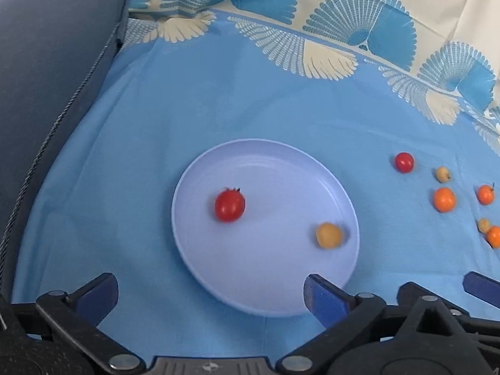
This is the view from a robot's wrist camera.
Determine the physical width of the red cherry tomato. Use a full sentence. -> The estimated width of the red cherry tomato is 0.030 metres.
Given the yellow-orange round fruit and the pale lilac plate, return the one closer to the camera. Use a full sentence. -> Comparing the yellow-orange round fruit with the pale lilac plate, the nearer to the camera is the yellow-orange round fruit.
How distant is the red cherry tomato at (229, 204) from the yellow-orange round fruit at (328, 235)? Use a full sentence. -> The yellow-orange round fruit and the red cherry tomato are 0.107 metres apart.
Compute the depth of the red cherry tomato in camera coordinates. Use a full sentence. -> Measured from the camera, the red cherry tomato is 0.283 metres away.
